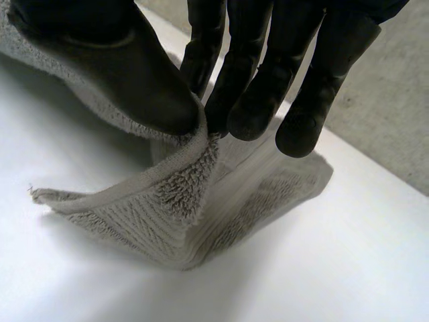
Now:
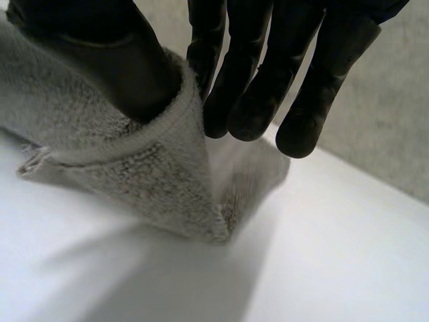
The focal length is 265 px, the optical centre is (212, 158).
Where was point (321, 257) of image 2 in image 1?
[344, 290]
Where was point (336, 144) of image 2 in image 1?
[396, 169]
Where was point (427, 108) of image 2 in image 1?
out of view
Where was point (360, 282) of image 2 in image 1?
out of view
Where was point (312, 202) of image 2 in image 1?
[348, 229]
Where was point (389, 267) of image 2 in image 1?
out of view
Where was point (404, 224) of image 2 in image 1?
out of view
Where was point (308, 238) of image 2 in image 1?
[334, 267]
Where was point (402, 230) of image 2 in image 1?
out of view
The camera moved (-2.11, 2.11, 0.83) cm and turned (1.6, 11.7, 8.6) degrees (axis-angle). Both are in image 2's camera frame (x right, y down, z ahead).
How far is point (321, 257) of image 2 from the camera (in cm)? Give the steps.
Match in image 1: (344, 290)
Lens distortion: small
With the camera's turn undone = (344, 290) rotated by (-1.6, -11.7, -8.6) degrees = (300, 272)
Parallax in x = 300 - 321 = -21 px
Pixels from centre = 300 - 212 = 88 px
Depth = (focal length · move right - pixels from centre · move ahead) / parallax = (265 · (-2.11) - 88 · 0.83) / (-21) = (-559.15 - 73.04) / (-21) = -632.19 / (-21) = 30.1 cm
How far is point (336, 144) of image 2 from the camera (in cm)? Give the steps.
Match in image 1: (396, 169)
Lens distortion: small
With the camera's turn undone = (396, 169) rotated by (-1.6, -11.7, -8.6) degrees = (325, 154)
Parallax in x = 325 - 336 = -11 px
Pixels from centre = 325 - 212 = 113 px
Depth = (focal length · move right - pixels from centre · move ahead) / parallax = (265 · (-2.11) - 113 · 0.83) / (-11) = (-559.15 - 93.79) / (-11) = -652.94 / (-11) = 59.4 cm
